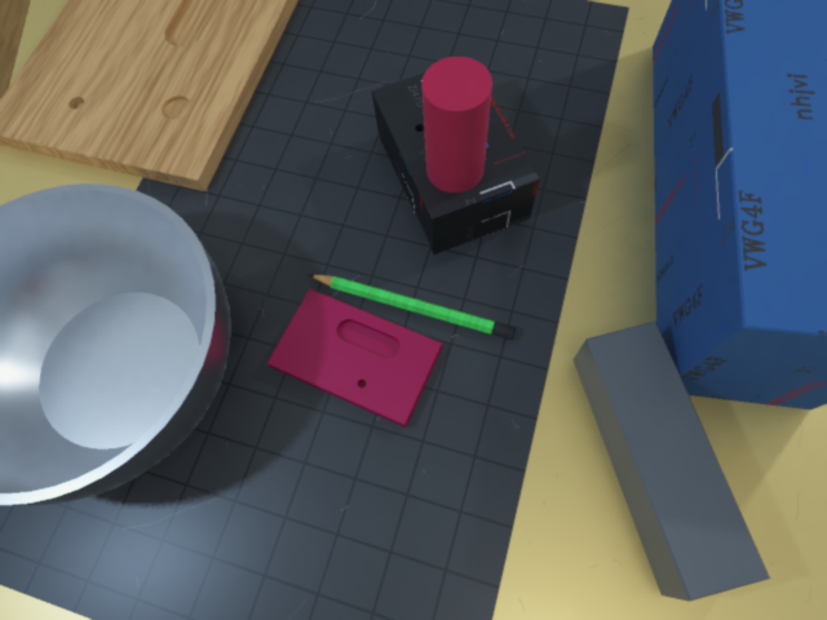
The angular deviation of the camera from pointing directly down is 22°.
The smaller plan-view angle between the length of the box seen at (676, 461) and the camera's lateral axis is 76°.
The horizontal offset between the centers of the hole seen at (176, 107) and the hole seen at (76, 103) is 3 inches.
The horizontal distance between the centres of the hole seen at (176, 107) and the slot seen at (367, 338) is 8 inches.
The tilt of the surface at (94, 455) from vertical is 49°.
